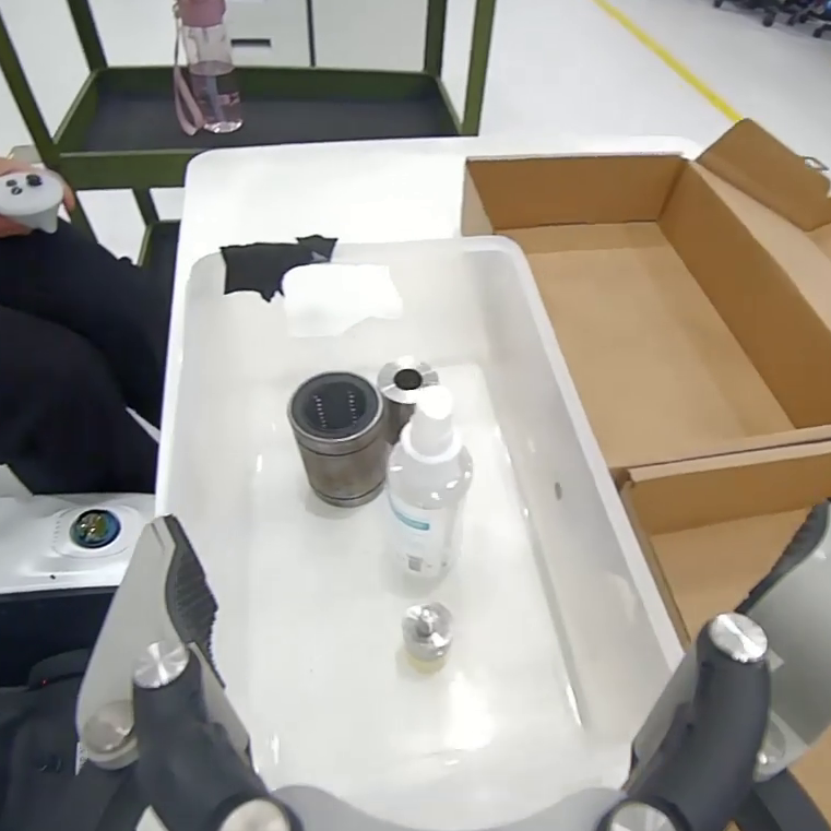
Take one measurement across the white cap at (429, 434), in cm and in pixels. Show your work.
Actual size ≈ 3.0 cm
Edges: (423, 389), (434, 461)
Size in pixels = √((434 − 423)² + (461 − 389)²) = 73 px
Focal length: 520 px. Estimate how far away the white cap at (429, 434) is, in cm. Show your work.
Distance = focal length × actual size ÷ size in pixels = 520 × 3.0 ÷ 73 = 21.4 cm
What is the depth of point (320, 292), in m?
0.327
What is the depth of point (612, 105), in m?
2.060
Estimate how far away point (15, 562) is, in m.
0.506
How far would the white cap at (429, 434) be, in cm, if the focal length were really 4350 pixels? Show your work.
Distance = focal length × actual size ÷ size in pixels = 4350 × 3.0 ÷ 73 = 178.8 cm
